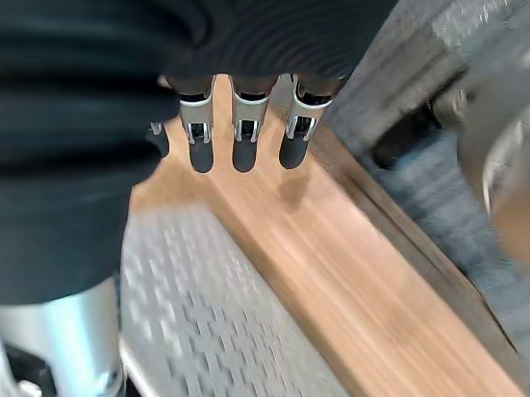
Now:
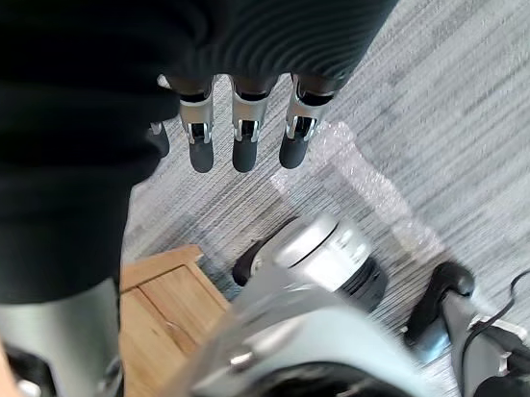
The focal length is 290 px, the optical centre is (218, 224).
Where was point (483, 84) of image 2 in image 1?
out of view
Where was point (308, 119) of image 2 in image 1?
on the gripper
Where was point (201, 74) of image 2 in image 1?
on the gripper
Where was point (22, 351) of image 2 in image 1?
on the gripper
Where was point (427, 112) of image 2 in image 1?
out of view
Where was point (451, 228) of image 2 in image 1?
out of view
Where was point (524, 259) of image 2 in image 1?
out of view
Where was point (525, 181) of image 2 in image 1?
out of view
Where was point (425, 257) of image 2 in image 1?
out of view
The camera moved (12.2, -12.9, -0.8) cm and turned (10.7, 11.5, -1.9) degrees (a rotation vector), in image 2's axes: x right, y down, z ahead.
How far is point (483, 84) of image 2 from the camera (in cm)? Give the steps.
Same point in image 1: out of view, so can't triangulate
Estimated depth ≈ 51.9 cm
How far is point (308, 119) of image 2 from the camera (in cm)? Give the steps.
Same point in image 1: it moves with the camera, so can't triangulate
Estimated depth ≈ 14.3 cm
